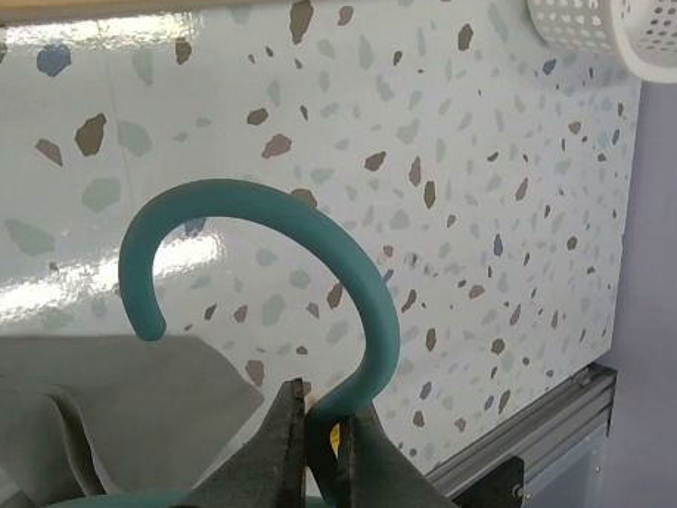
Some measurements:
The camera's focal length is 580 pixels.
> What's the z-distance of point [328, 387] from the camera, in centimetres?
40 centimetres
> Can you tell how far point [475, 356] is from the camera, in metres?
0.51 metres
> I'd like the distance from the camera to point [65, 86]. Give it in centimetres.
27 centimetres
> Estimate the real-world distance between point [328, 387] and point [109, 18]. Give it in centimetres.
26 centimetres
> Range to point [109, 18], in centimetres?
27 centimetres
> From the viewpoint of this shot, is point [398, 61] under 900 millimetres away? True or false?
true
